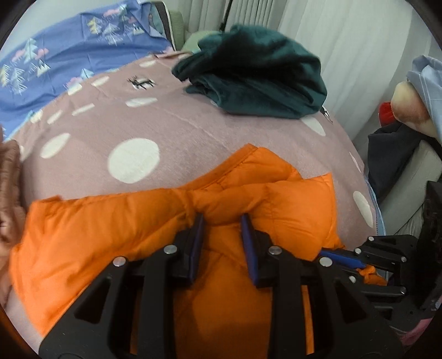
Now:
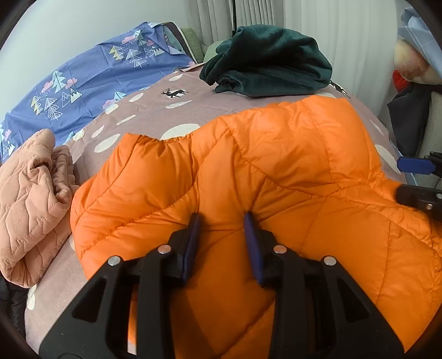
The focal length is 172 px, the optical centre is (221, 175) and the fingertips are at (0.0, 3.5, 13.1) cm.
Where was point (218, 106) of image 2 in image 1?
[185, 117]
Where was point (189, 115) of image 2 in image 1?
[149, 124]
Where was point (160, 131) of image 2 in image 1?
[109, 143]
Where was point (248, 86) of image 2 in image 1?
[227, 100]
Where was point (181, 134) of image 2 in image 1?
[132, 156]
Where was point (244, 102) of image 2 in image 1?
[218, 117]
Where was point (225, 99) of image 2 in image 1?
[195, 106]
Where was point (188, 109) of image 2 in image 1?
[150, 113]
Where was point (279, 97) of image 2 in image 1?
[260, 119]
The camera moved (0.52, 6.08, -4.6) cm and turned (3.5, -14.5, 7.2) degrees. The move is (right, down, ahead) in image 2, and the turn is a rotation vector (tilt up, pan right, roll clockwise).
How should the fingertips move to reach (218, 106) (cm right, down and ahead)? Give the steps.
Same point in image 1: (185, 117)
Lens distortion: too large to triangulate
Depth: about 29.9 cm
Right of the camera: about -0.6 cm
Down from the camera: about -12.8 cm
Offset = (right, down, depth) - fingertips = (-0.6, -12.8, 29.9) - (0.0, 3.5, 13.1) = (-0.6, -16.3, 16.8) cm
Between the fingers? no
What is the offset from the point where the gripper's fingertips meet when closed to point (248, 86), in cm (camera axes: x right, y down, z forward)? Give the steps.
Same point in image 1: (227, 100)
Lens distortion: too large to triangulate
Depth: about 26.2 cm
Right of the camera: about 4.5 cm
Down from the camera: about -15.3 cm
Offset = (right, down, depth) - fingertips = (4.5, -15.3, 26.2) - (0.0, 3.5, 13.1) = (4.5, -18.8, 13.1) cm
Between the fingers? no
